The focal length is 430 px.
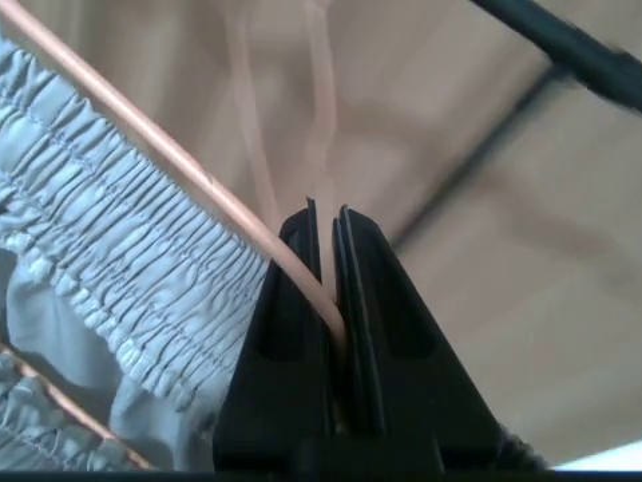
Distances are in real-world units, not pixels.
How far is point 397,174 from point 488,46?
231 millimetres

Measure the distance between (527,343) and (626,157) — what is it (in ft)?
1.193

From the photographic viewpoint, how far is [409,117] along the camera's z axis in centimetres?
65.9

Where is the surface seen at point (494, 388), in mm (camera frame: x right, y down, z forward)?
(353, 302, 901)

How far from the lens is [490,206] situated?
0.751 metres

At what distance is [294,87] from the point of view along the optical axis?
0.661m

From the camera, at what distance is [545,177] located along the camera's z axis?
69.8cm

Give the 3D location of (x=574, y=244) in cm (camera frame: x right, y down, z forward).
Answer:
(40.9, 0.5, 72.1)

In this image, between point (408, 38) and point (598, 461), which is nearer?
point (408, 38)

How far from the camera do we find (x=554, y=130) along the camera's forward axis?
2.119 feet

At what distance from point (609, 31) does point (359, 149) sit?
353 millimetres

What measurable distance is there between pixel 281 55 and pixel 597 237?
0.563 m

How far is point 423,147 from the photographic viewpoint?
2.274 ft

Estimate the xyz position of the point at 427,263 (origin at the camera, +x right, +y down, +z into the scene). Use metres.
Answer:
(0.206, 0.043, 0.857)

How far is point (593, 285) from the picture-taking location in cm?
71.7

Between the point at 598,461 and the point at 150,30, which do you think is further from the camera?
the point at 598,461

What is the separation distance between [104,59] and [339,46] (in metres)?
0.371

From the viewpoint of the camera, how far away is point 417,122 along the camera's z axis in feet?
2.181

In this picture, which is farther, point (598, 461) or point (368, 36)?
point (598, 461)

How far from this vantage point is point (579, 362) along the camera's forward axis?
0.779 meters

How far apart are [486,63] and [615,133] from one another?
0.707 ft
